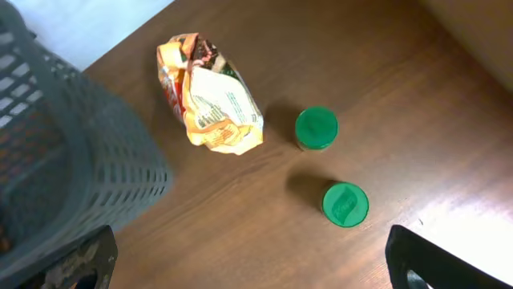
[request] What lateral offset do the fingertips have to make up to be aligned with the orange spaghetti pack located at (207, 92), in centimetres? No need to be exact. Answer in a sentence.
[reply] The left/right gap between the gripper fingers and the orange spaghetti pack located at (207, 92) measures 8 cm to the left.
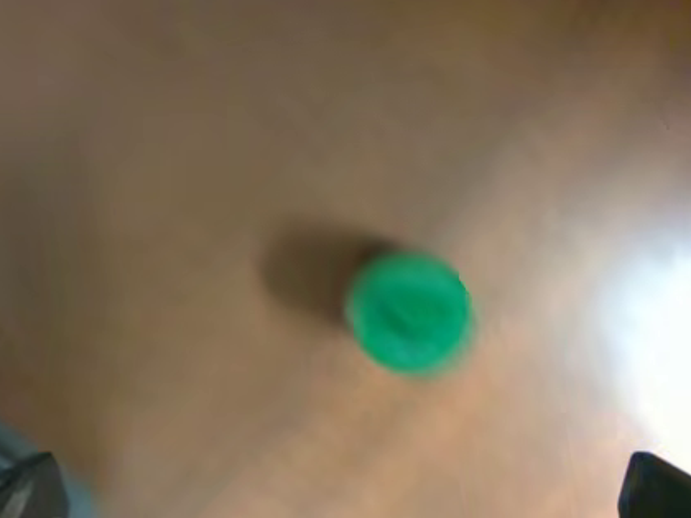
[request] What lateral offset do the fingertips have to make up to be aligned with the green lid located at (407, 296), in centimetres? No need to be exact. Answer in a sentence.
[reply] The left/right gap between the gripper fingers and the green lid located at (407, 296) measures 3 cm to the right.
